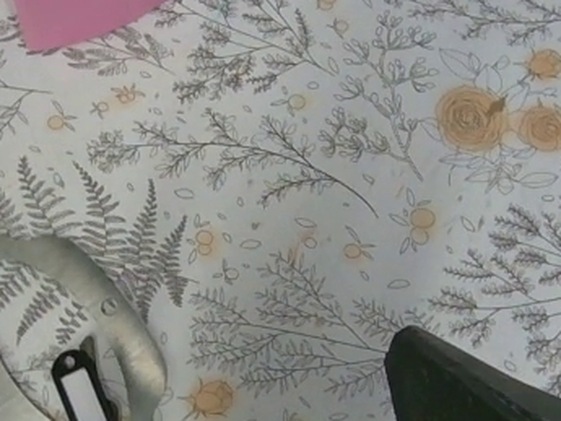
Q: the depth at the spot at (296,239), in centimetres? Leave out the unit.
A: 37.9
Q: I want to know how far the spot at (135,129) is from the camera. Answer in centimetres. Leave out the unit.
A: 38.8
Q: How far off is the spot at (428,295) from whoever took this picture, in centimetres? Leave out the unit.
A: 37.8
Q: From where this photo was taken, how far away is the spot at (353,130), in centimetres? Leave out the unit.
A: 40.1
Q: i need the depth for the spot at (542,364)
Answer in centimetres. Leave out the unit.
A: 37.4
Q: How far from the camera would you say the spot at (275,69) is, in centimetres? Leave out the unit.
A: 40.7
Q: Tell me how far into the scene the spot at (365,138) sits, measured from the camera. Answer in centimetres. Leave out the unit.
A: 40.0
